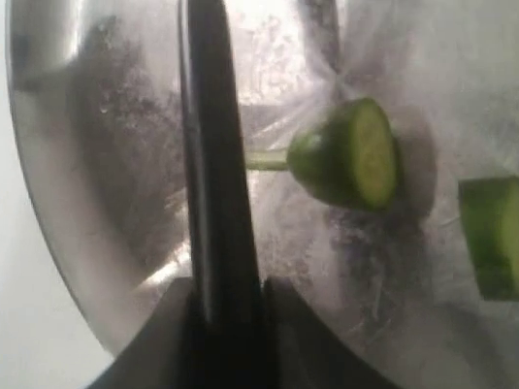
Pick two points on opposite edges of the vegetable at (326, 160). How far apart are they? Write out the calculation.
True size ~ 2.1 cm
Endpoints: (310, 129), (351, 207)
Size in pixels = sqrt((351 - 310)**2 + (207 - 129)**2) = 88 px
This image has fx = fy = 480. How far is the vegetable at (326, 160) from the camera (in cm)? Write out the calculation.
Distance = focal length * true size / size in pixels = 480 * 2.1 / 88 = 11.5 cm
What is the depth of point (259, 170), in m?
0.151
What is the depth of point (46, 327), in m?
0.217
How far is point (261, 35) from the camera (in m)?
0.148
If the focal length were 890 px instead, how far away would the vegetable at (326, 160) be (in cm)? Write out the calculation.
Distance = focal length * true size / size in pixels = 890 * 2.1 / 88 = 21.2 cm
